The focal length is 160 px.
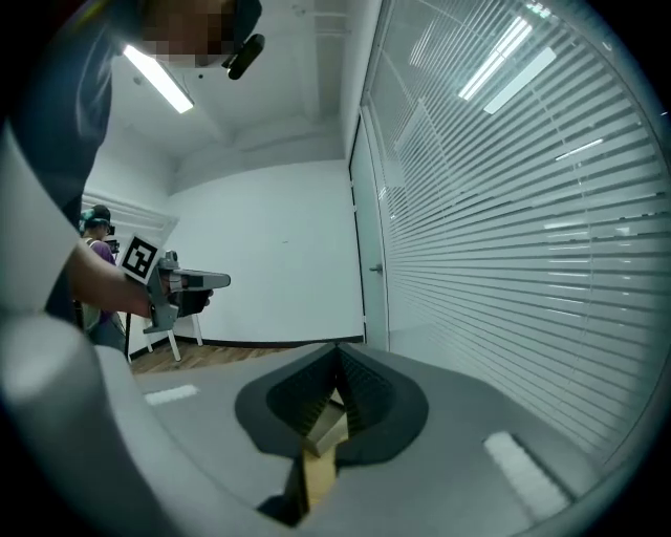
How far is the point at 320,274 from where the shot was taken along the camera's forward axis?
1.931 metres

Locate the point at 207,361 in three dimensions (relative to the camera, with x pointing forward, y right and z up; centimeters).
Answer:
(146.1, -163.9, -121.2)

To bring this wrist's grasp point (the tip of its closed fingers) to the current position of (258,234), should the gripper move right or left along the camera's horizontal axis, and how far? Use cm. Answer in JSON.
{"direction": "left", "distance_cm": 102.0}

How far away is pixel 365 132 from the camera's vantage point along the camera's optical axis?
3.161 feet

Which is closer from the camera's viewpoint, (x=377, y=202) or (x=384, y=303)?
(x=377, y=202)

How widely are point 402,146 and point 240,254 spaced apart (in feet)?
6.856

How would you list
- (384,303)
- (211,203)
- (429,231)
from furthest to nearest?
(211,203)
(384,303)
(429,231)

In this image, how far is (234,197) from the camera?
74.55 inches

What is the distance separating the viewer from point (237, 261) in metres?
1.902

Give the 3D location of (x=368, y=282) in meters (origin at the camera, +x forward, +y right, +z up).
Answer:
(1.565, 0.311, -0.179)

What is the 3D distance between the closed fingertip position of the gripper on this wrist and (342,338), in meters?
2.044

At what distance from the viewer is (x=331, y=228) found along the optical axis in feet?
6.292

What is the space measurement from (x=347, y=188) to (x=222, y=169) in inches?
77.41

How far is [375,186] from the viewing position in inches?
37.88

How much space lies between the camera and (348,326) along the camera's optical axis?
6.377 ft

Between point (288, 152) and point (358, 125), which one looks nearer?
point (358, 125)

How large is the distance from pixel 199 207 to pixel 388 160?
8.682ft

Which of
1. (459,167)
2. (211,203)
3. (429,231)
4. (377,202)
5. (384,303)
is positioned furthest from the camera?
(211,203)

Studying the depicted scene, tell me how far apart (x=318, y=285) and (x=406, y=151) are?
64.69 inches

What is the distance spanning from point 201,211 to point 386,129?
259.4 cm

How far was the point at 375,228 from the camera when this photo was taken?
1142 mm

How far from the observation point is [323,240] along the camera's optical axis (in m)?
1.922

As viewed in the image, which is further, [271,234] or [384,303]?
[271,234]

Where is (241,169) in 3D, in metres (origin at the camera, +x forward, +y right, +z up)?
(1.911, -1.414, 1.409)

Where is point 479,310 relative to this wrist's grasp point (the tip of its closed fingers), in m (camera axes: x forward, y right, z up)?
(0.217, 0.379, -0.068)

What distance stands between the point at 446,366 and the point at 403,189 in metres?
0.764

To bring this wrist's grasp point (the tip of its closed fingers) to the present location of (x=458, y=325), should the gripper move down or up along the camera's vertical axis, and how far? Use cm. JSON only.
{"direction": "down", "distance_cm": 13.3}
